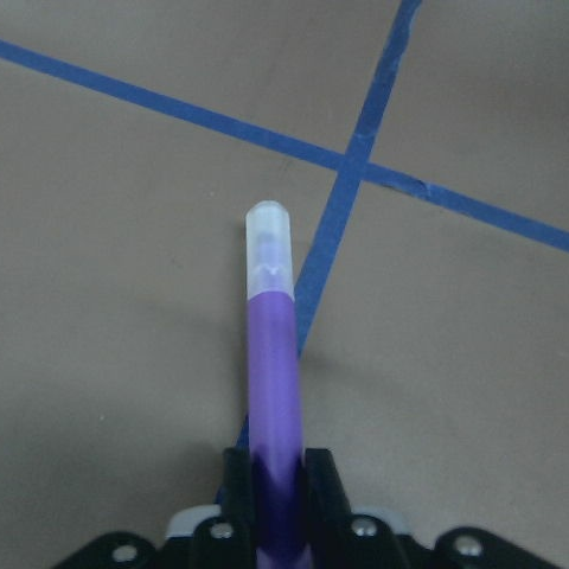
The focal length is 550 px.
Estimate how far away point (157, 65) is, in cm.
26.7
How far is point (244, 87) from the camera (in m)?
0.265
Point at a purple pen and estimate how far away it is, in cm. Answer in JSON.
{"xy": [272, 325], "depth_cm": 17.6}
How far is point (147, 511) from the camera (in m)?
0.176
